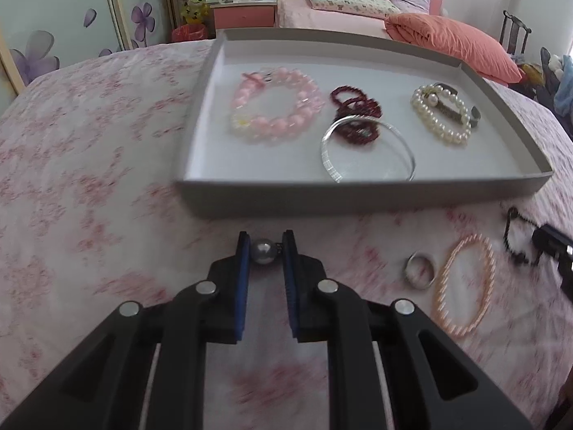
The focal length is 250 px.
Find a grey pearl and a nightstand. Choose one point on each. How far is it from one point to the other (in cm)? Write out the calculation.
Grey pearl: at (263, 251), depth ≈ 11.9 cm
Nightstand: at (243, 13), depth ≈ 150.9 cm
Gap across the image ≈ 121.7 cm
Depth gap = 150.9 - 11.9 = 139.0 cm
Distance = √(gap across the image² + depth gap²) = √(121.7² + 139.0²) = 184.7 cm
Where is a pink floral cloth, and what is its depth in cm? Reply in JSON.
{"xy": [67, 220], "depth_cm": 13.3}
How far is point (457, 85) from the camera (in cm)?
25.2
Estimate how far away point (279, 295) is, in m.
0.114
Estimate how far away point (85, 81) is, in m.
0.257
